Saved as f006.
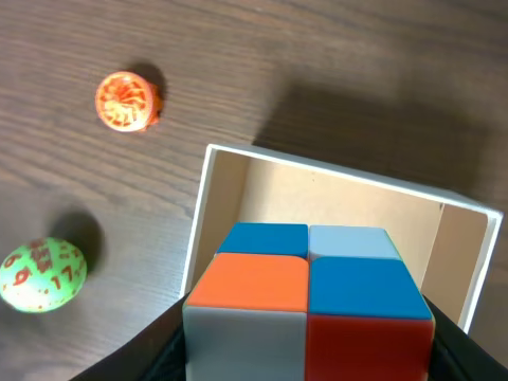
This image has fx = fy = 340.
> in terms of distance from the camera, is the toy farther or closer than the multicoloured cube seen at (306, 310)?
farther
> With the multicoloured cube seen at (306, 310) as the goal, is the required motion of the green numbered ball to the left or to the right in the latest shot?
right
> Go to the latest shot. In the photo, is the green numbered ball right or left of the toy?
left
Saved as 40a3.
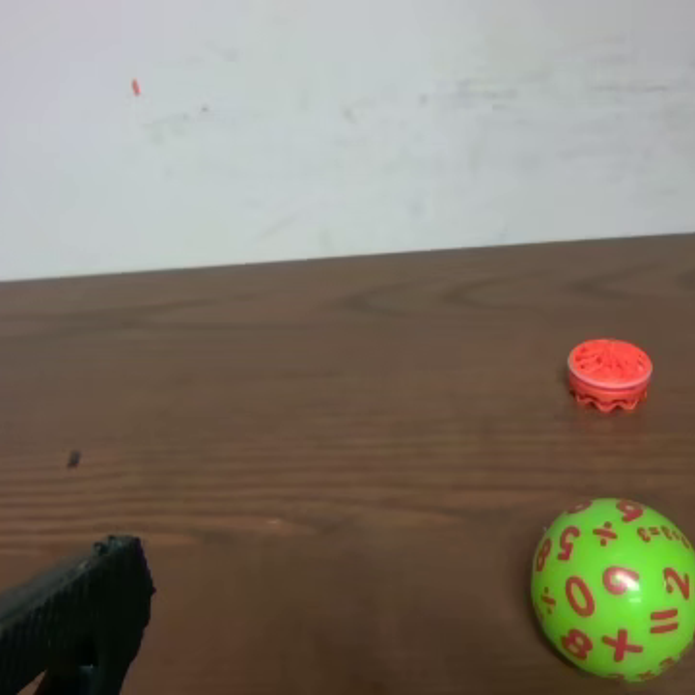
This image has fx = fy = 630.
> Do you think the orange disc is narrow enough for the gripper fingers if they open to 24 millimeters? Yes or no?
No
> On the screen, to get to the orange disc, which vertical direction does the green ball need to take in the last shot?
up
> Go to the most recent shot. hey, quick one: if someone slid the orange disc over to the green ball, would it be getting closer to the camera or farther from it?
closer
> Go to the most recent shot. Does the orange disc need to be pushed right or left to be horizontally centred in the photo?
left
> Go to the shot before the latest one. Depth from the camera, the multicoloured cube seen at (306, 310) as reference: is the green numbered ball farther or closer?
farther
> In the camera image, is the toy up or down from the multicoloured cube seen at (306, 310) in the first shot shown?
up
